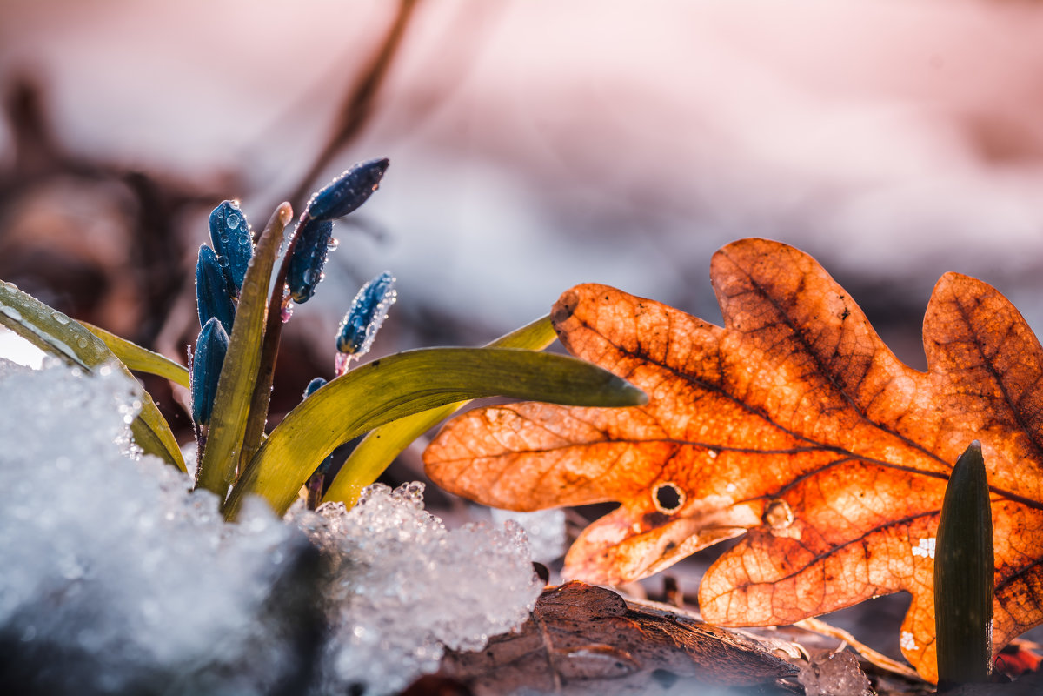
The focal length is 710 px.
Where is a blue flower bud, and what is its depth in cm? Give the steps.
Location: (208, 368)
Edge pixels: (198, 424), (215, 317)
Size in pixels = sqrt((215 - 198)^2 + (424 - 317)^2) = 108 px
Actual size ≈ 1.2 cm
Depth = focal length * actual size / size in pixels = 710 * 1.2 / 108 = 7.9 cm
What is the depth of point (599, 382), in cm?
6.7
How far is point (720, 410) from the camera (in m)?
0.09
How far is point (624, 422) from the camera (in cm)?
8.7
